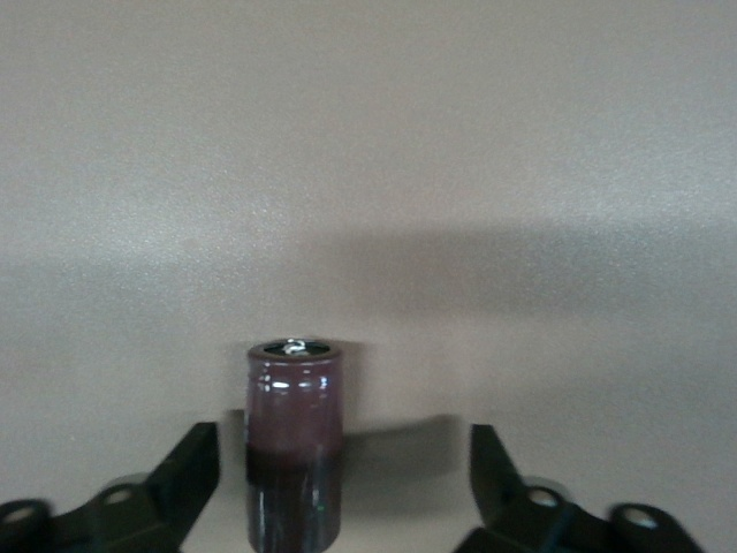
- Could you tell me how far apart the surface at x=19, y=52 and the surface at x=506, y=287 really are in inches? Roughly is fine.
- That's roughly 7 in.
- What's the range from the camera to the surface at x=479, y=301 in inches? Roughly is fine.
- Close to 6 in.
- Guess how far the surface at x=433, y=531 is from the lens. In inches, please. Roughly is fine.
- Roughly 6 in.
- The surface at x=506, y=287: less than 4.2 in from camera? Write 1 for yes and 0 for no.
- 0
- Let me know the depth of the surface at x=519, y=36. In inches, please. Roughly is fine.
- Around 6 in.
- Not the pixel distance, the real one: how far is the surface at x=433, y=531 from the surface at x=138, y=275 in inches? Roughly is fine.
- Roughly 6 in.
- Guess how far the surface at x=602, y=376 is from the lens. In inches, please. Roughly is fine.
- Looks like 6 in.
